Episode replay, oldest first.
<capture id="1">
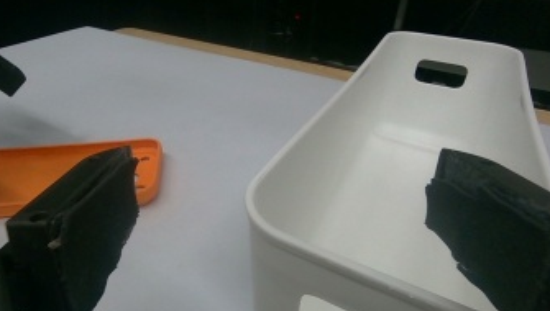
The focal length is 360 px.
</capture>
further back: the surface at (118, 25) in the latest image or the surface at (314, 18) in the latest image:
The surface at (314, 18) in the latest image.
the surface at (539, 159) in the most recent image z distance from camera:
6.1 inches.
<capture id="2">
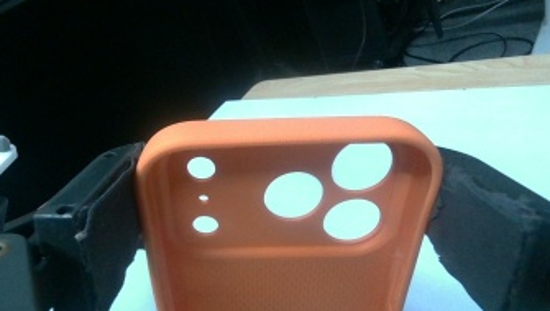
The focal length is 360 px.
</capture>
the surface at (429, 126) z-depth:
15.6 inches.
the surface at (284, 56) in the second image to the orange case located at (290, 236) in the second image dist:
64.3 inches.
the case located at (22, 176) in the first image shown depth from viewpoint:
10.4 inches.
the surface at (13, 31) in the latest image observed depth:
35.7 inches.
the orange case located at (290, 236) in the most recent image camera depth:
3.8 inches.
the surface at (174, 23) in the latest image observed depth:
51.8 inches.
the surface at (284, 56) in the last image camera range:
65.2 inches.
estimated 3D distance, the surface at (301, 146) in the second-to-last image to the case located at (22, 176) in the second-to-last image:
9.3 inches.
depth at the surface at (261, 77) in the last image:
64.3 inches.
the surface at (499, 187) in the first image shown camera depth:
2.9 inches.
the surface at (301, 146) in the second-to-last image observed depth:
6.3 inches.
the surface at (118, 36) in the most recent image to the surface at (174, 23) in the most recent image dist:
9.7 inches.
